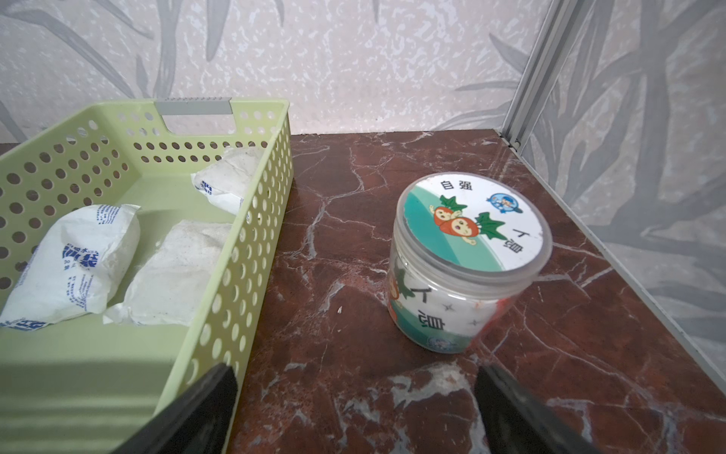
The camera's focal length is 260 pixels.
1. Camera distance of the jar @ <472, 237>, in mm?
About 137 mm from the camera.
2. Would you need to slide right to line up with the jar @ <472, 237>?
yes
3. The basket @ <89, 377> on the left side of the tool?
yes
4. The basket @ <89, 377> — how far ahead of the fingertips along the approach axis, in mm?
47 mm from the fingertips.
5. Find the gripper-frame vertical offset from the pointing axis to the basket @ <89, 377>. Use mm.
That's 71 mm down, gripper frame.
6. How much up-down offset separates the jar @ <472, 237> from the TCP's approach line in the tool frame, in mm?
I'd say 23 mm up.
